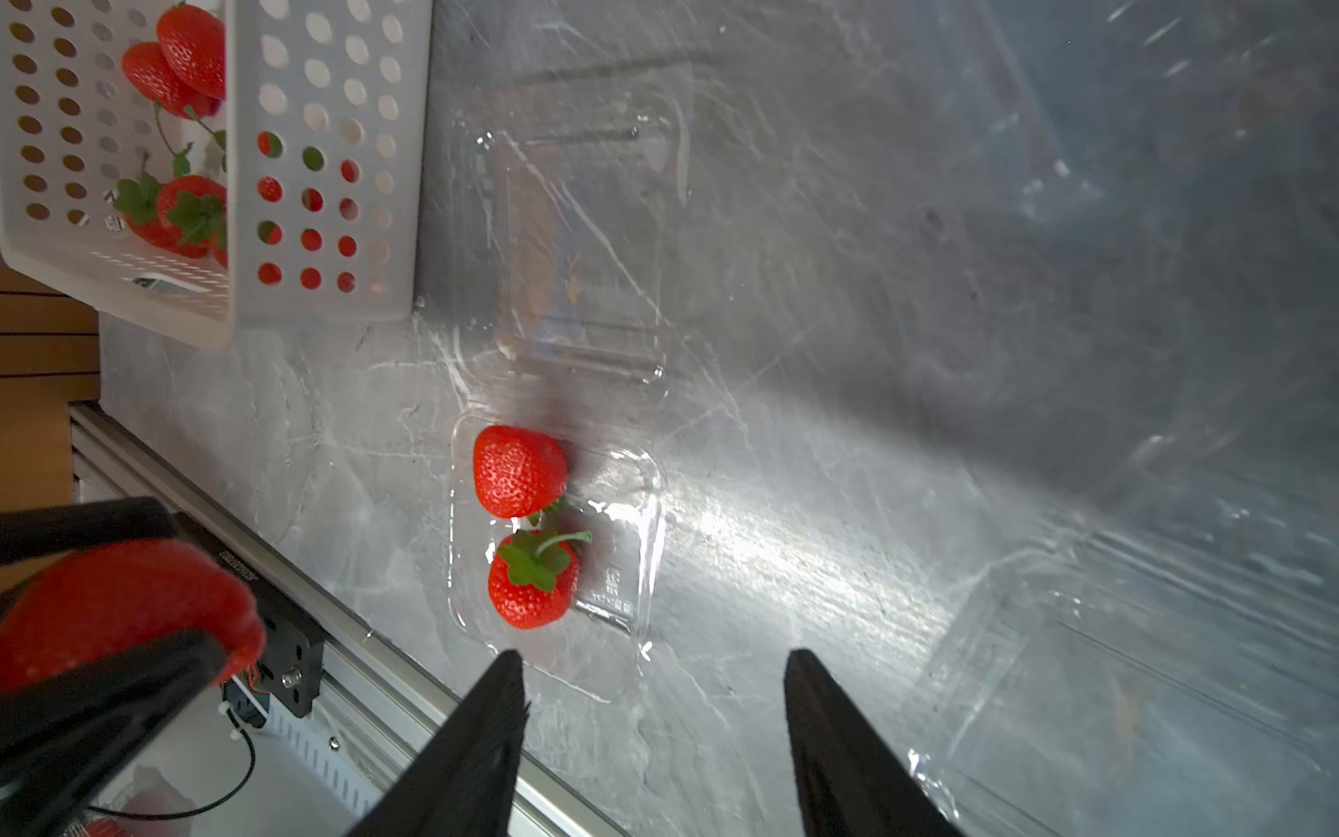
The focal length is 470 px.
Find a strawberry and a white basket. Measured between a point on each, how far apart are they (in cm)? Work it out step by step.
Strawberry: pixel (518, 457), depth ≈ 18.6 cm
White basket: pixel (328, 65), depth ≈ 18.3 cm
Gap in the image plane ≈ 16.1 cm
Depth gap = 18.6 - 18.3 = 0.3 cm
Distance = √(gap in the image plane² + depth gap²) = √(16.1² + 0.3²) = 16.1 cm
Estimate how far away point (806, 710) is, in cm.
8.3
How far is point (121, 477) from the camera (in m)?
0.431
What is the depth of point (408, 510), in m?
0.268
